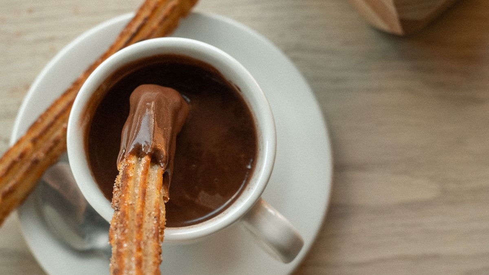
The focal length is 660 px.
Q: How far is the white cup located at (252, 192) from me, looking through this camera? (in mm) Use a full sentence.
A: From the lens, the white cup located at (252, 192) is about 273 mm away.
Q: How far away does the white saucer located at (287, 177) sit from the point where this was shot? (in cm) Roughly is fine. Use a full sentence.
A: The camera sees the white saucer located at (287, 177) at a depth of 32 cm.
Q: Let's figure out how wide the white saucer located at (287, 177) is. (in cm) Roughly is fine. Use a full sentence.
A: The true width of the white saucer located at (287, 177) is 15 cm.
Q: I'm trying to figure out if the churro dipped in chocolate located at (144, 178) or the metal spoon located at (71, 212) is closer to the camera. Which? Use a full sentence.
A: In the comparison between the churro dipped in chocolate located at (144, 178) and the metal spoon located at (71, 212), the closer to the camera is the churro dipped in chocolate.
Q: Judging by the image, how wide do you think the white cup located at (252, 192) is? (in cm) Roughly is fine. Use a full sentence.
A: From the image, the width of the white cup located at (252, 192) is estimated at 8 cm.
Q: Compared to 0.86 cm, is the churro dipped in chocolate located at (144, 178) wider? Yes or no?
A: yes
